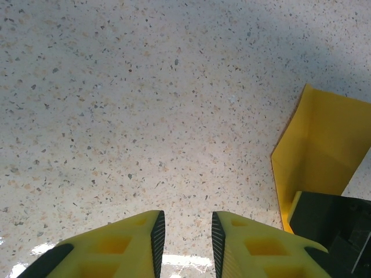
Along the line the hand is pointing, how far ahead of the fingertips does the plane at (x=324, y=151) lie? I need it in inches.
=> Still 5.7 in.
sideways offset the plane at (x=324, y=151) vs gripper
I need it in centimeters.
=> Just about 14.7 cm right.
